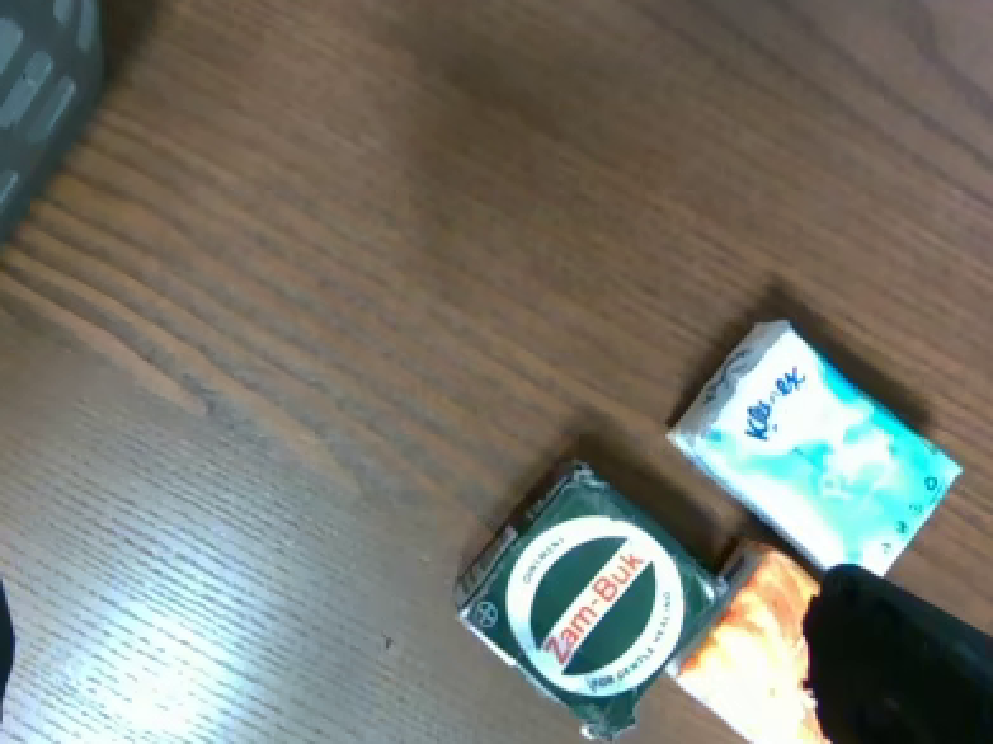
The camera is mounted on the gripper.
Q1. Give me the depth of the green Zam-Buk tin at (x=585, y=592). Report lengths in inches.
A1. It's about 10.3 in away.

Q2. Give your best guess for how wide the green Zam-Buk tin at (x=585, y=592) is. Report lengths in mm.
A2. My estimate is 65 mm.

